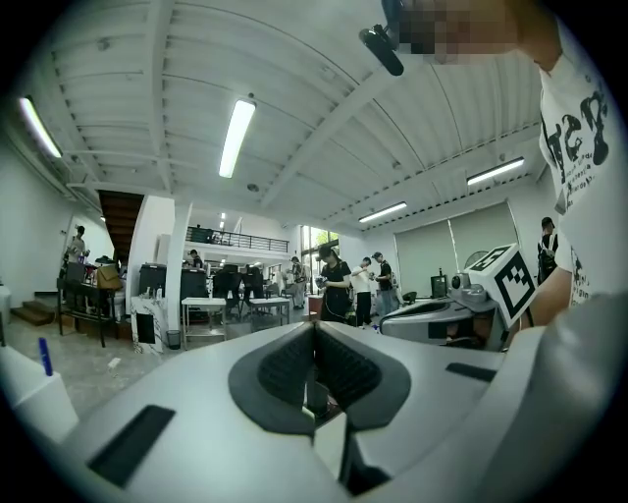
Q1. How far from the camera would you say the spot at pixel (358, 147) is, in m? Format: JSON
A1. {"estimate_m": 1.96}

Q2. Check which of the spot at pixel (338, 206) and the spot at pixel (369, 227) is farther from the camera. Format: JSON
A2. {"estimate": "spot at pixel (369, 227)"}

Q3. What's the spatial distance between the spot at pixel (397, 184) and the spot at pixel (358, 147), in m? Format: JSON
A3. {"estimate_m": 1.38}

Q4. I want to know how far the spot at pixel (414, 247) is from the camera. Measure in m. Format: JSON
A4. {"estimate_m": 4.53}

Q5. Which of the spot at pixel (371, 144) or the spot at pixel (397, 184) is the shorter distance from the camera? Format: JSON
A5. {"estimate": "spot at pixel (371, 144)"}

